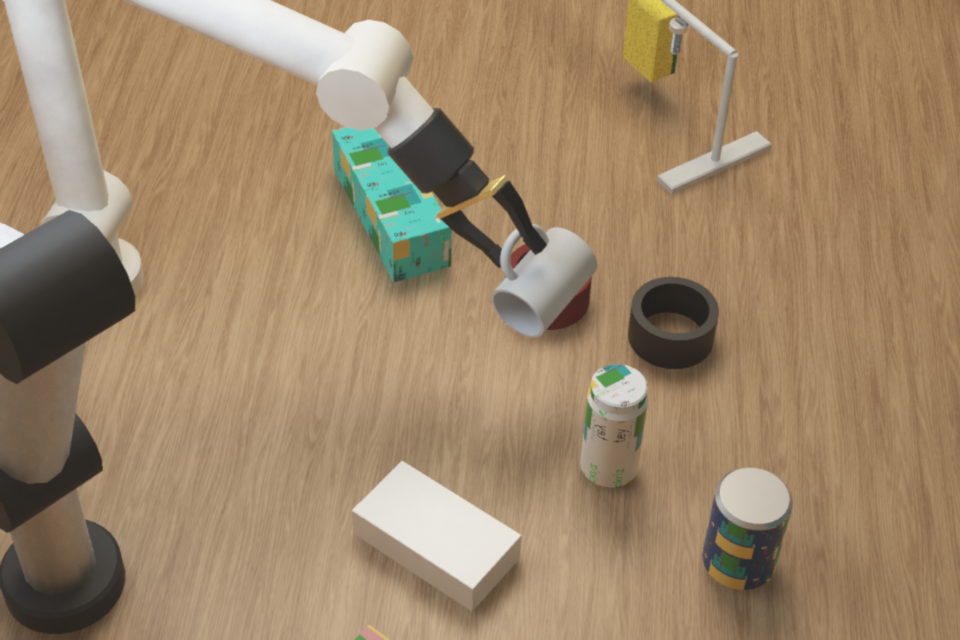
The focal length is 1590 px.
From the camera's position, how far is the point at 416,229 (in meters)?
1.82

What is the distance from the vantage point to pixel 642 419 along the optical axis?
5.216 ft

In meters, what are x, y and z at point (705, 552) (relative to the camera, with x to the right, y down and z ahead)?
(0.223, 0.230, 1.578)

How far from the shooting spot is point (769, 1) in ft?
7.37

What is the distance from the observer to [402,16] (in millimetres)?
2206

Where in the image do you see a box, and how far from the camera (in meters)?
(391, 206), 1.847 meters

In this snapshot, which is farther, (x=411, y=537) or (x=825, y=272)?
(x=825, y=272)

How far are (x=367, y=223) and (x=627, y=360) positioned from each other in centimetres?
35.8

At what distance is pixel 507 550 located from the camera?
1.55 metres

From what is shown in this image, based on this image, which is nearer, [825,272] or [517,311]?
[517,311]

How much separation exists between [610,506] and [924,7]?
100.2 cm

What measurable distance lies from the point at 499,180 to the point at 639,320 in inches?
11.34

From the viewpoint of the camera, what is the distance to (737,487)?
152.4 centimetres

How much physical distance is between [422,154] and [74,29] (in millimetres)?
824

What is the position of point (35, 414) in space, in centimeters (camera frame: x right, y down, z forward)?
(-34.7, 7.4, 124.5)

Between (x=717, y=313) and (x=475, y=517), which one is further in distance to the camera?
(x=717, y=313)

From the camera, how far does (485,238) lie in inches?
64.92

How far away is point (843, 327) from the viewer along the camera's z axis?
1821mm
